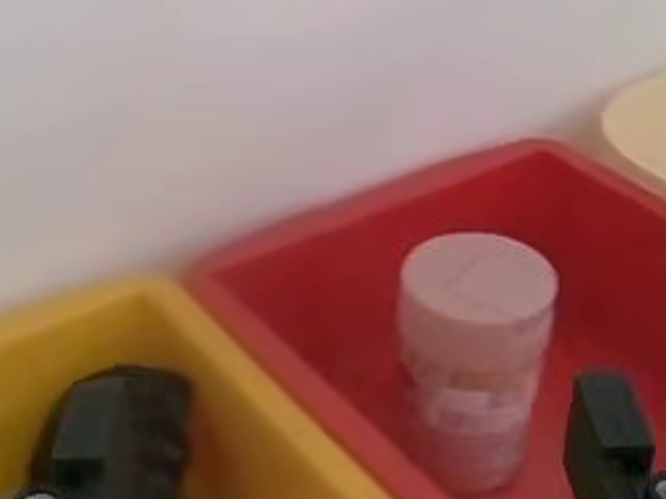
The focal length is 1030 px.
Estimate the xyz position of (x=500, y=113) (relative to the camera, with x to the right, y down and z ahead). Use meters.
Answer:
(0.071, -0.057, 0.440)

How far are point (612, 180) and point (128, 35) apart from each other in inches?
8.20

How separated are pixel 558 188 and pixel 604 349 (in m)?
0.07

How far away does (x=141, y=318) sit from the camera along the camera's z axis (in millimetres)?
351

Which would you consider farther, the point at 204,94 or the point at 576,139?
the point at 576,139

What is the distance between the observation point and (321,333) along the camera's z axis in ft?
1.32

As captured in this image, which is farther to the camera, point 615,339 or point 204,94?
point 615,339

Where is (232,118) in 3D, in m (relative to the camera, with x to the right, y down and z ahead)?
(-0.034, -0.044, 0.353)

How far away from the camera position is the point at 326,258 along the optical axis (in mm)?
389

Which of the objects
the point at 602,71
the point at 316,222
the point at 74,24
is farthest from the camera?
the point at 602,71

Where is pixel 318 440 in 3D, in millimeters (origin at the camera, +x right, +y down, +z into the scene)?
(-4, 55, 290)

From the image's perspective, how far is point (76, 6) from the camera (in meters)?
0.30

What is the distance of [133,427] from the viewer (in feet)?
1.03

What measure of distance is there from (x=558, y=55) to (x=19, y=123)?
0.794 ft

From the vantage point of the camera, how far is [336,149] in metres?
0.39

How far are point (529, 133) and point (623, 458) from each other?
0.32 metres

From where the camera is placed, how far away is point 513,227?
450mm

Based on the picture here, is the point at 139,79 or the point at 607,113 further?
the point at 607,113

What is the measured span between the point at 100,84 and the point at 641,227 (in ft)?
0.71

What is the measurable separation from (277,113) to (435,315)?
0.312 feet

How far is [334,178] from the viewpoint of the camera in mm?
395

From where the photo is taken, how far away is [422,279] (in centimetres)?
33.6

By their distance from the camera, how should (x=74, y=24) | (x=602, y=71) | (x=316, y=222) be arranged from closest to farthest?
(x=74, y=24)
(x=316, y=222)
(x=602, y=71)
